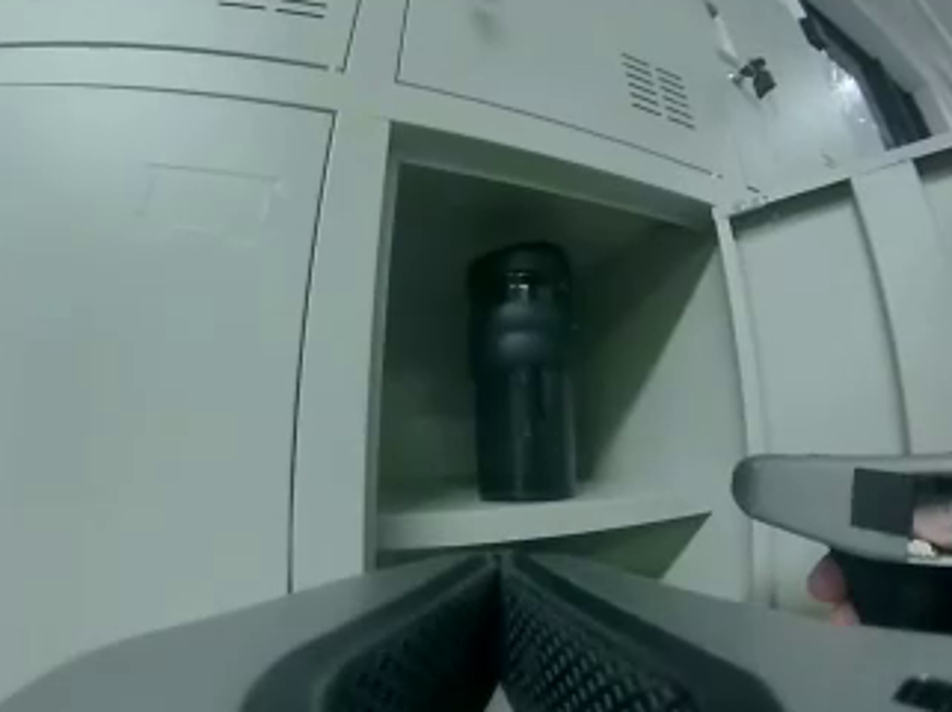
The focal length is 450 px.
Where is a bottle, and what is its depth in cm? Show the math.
Position in the image: (520, 369)
Edges: (473, 372), (570, 370)
Apparent size = √((570 - 473)² + (372 - 370)²) = 97 px
True size ≈ 7.3 cm
Depth = focal length · true size / apparent size = 450 · 7.3 / 97 = 33.9 cm
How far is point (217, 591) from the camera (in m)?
0.156
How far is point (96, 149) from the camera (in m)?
0.172
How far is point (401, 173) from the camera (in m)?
0.279
